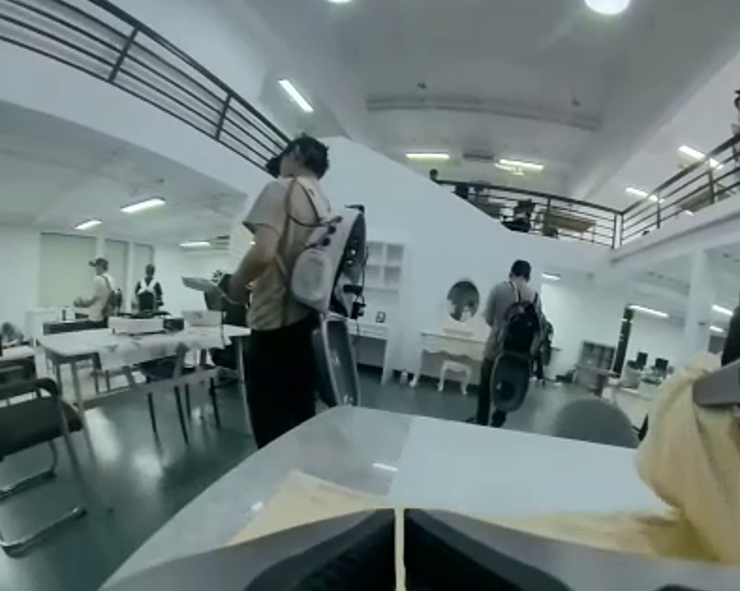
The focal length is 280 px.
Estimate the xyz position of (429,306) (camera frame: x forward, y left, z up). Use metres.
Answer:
(3.999, -0.837, -0.146)

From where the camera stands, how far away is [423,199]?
13.548 ft

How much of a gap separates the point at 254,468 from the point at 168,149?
3.70 metres

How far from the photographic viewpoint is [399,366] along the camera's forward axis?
402.2 centimetres

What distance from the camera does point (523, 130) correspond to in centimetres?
618.3

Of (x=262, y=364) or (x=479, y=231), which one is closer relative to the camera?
(x=262, y=364)

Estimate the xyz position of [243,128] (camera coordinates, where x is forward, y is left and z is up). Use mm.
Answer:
(3962, 1856, 2524)

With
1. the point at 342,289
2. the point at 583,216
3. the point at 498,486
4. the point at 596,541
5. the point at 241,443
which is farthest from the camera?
the point at 583,216

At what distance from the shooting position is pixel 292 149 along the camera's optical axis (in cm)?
125.5

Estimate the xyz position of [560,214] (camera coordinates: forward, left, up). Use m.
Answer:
(5.078, -3.731, 1.795)

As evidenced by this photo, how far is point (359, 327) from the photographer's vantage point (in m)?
3.84

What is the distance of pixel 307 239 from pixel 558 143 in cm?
783.9

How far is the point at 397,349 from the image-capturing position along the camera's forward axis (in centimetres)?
399.9

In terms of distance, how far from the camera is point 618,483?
0.35 m

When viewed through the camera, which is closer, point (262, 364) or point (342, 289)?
point (262, 364)

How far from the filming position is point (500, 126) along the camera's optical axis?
6369mm

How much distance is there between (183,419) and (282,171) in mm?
1617

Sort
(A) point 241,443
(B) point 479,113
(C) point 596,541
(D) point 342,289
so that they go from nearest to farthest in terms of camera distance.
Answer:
1. (C) point 596,541
2. (D) point 342,289
3. (A) point 241,443
4. (B) point 479,113

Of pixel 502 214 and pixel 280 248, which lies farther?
pixel 502 214

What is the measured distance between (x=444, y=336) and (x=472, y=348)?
1.317 ft

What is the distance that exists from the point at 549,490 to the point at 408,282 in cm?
378.0

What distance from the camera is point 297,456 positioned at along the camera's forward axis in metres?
0.42

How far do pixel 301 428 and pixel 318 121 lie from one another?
746.5 cm
